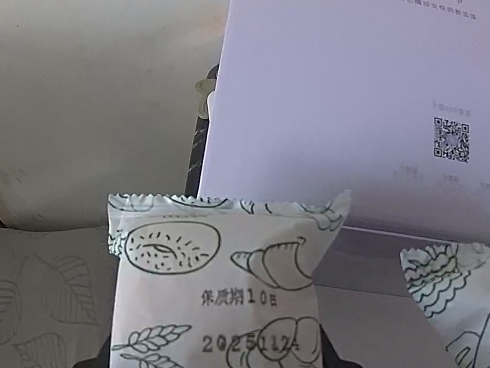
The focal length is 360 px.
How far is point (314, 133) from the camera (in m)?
0.147
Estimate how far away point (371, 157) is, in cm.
14.2
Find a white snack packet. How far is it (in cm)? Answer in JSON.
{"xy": [219, 336], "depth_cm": 8.2}
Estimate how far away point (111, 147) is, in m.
0.489
